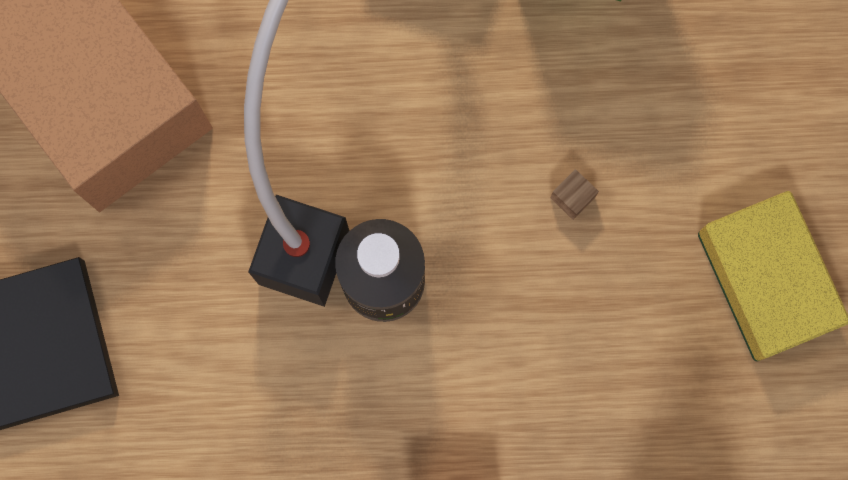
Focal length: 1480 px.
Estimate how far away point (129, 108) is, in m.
1.120
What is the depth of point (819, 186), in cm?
120.2
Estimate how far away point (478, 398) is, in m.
1.174
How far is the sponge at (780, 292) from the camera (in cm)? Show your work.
Physical size ≈ 11.2 cm
Opposite edges: (743, 209), (802, 342)
Size in pixels = √((802 - 743)² + (342 - 209)²) = 145 px
Distance = focal length × physical size / size in pixels = 1480 × 11.2 / 145 = 114.3 cm
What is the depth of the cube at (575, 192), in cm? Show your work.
Physical size ≈ 3.0 cm
Opposite edges: (561, 207), (587, 181)
Size in pixels = √((587 - 561)² + (207 - 181)²) = 37 px
Distance = focal length × physical size / size in pixels = 1480 × 3.0 / 37 = 120.0 cm
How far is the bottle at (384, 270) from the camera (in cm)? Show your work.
Physical size ≈ 6.5 cm
Opposite edges: (336, 270), (424, 270)
Size in pixels = 424 - 336 = 88 px
Distance = focal length × physical size / size in pixels = 1480 × 6.5 / 88 = 109.3 cm
